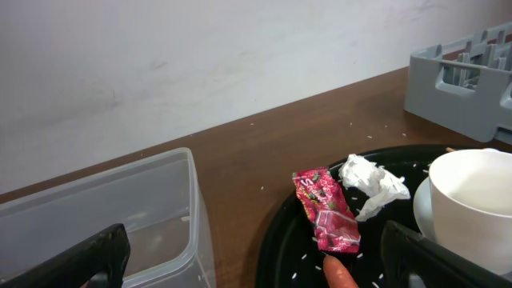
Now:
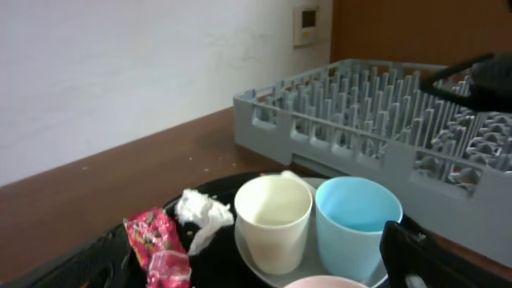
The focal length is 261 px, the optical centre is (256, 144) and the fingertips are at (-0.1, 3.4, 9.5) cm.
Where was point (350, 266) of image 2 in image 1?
out of view
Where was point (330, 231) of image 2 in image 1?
out of view
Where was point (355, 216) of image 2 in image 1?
out of view
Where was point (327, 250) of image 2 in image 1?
out of view
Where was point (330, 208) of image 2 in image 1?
out of view
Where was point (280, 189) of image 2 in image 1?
[494, 168]
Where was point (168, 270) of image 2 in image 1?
[335, 230]
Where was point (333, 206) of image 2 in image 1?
out of view
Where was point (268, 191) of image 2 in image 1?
[477, 168]
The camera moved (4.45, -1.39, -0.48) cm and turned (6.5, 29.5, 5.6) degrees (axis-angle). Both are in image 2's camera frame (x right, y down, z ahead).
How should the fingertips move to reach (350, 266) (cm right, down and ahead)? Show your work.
In image 1: out of view, so can't triangulate
Depth by eye: about 24.6 cm
Right of the camera: about 8.9 cm
Down from the camera: about 11.7 cm
From the fingertips = (right, down, depth) - fingertips = (8.9, 11.7, 24.6) - (-0.1, 3.4, 9.5) = (9.0, 8.3, 15.1) cm
Is that point where the fingertips would close? no
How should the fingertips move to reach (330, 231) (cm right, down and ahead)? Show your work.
In image 1: out of view, so can't triangulate
Depth by eye: about 23.5 cm
Right of the camera = (x - centre x) * depth / focal length = (330 - 256) * 23.5 / 261 = 6.7 cm
Down from the camera = (y - centre y) * depth / focal length = (231 - 144) * 23.5 / 261 = 7.8 cm
From the fingertips = (right, down, depth) - fingertips = (6.7, 7.8, 23.5) - (-0.1, 3.4, 9.5) = (6.8, 4.4, 14.0) cm
Is that point where the fingertips would close? no
